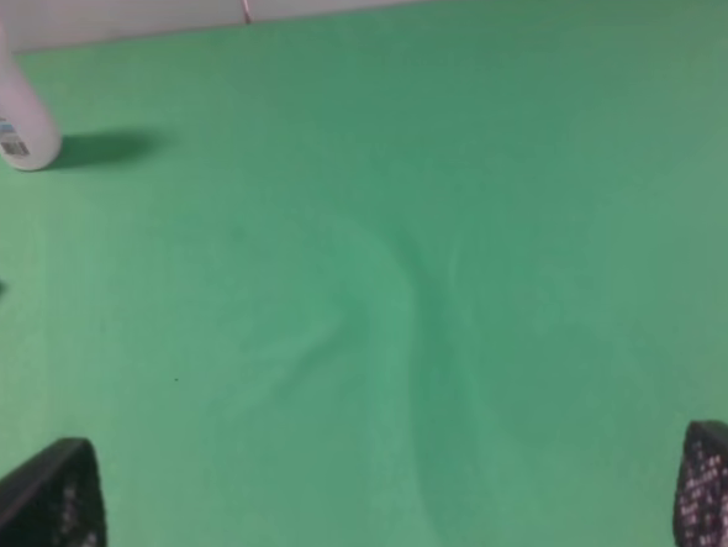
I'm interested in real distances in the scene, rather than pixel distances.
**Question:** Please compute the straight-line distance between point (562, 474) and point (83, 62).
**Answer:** 19.9 in

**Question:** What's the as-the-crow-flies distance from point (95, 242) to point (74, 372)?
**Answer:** 4.0 in

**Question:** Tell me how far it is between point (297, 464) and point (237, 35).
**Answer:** 16.0 in

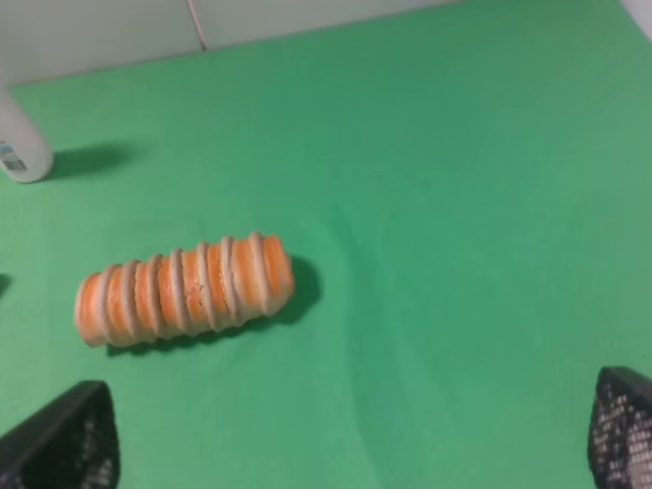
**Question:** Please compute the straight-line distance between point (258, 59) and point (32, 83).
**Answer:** 9.3 in

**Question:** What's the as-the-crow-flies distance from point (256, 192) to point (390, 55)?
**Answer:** 8.4 in

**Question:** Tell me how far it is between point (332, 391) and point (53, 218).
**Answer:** 11.3 in

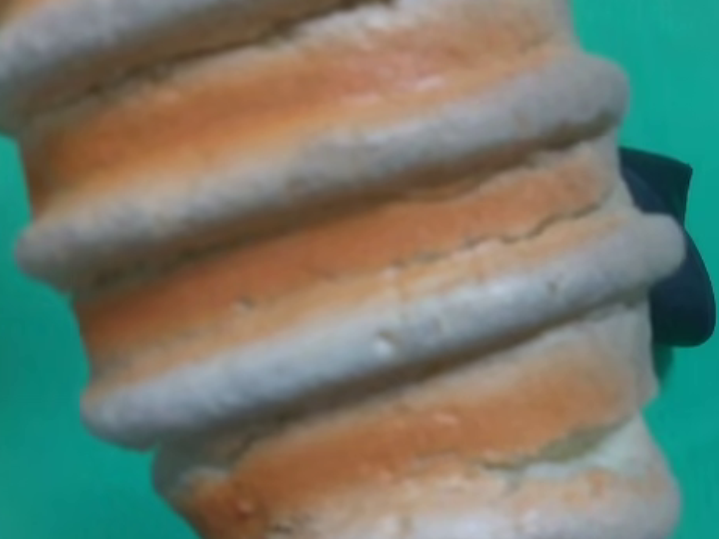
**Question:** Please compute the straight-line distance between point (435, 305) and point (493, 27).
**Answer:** 0.9 in

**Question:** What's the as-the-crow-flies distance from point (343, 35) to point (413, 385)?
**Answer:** 1.1 in

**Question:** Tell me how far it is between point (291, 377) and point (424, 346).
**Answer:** 0.4 in

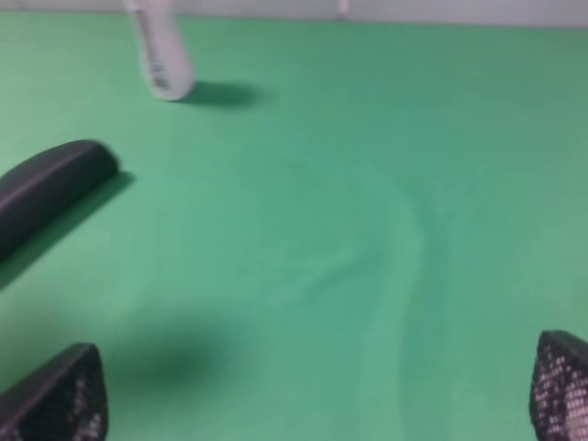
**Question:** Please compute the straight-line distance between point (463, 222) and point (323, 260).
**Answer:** 4.6 in

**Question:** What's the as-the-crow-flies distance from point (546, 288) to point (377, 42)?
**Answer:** 13.5 in

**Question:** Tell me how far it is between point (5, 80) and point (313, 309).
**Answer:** 17.2 in

